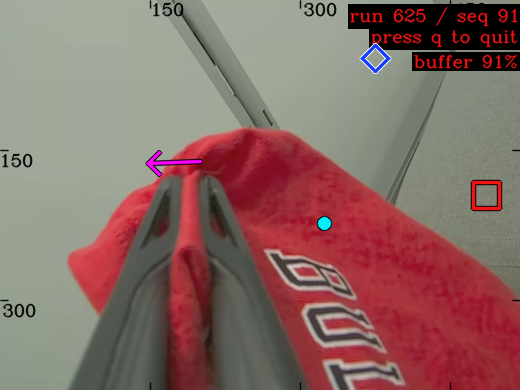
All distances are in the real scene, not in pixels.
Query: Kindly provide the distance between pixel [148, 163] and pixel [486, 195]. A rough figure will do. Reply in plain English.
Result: It comes to 45cm.
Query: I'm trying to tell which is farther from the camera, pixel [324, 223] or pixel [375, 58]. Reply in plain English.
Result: My answer is pixel [375, 58].
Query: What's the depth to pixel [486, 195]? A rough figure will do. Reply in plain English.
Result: The depth is 54cm.
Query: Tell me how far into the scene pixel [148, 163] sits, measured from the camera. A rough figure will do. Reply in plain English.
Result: Close to 58cm.
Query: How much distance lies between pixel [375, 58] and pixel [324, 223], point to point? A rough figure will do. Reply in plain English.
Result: That's roughly 103cm.
